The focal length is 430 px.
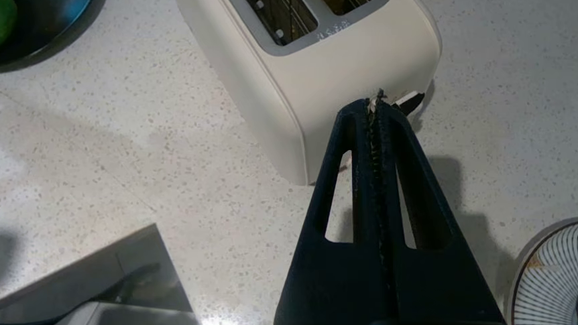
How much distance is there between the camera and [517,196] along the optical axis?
15.62 inches

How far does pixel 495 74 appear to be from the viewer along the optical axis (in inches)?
16.74

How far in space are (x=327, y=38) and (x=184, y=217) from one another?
0.221 meters

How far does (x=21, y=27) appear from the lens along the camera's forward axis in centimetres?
43.7

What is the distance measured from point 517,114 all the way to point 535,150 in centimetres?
4.0

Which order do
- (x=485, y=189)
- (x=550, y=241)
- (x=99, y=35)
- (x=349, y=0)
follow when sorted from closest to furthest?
(x=349, y=0) → (x=550, y=241) → (x=485, y=189) → (x=99, y=35)

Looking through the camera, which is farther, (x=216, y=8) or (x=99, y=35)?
(x=99, y=35)

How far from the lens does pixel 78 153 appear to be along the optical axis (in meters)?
0.414

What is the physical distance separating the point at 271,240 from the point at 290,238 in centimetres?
1.7

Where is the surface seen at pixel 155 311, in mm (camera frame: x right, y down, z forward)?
(-111, 124, 381)

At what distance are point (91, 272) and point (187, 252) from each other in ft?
0.265

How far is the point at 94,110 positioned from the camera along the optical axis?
425 mm

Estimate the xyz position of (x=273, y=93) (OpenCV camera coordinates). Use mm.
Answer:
(-8, -40, 250)

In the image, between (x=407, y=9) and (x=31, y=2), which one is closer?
(x=407, y=9)

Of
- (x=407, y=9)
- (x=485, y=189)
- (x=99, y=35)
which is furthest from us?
(x=99, y=35)

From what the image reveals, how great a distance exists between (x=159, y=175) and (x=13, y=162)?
0.432ft

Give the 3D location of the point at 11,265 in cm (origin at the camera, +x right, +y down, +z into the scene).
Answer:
(-23.3, 8.6, 39.1)

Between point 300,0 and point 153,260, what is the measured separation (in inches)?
10.01

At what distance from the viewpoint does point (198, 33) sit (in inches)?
14.47

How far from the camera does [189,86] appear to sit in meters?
0.430

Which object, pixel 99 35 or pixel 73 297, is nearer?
pixel 73 297

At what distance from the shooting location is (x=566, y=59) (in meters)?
0.427

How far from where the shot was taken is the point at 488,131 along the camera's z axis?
411 mm
